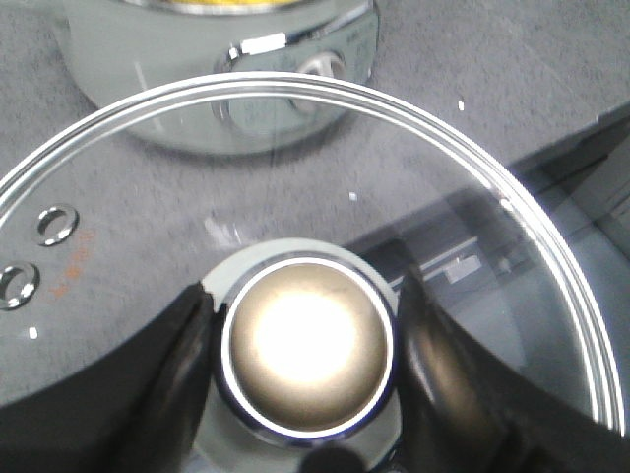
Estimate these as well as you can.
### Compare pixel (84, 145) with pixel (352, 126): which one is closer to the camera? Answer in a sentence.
I'd say pixel (84, 145).

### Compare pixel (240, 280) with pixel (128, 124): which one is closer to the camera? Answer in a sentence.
I'd say pixel (240, 280).

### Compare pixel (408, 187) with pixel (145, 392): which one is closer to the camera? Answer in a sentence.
I'd say pixel (145, 392).

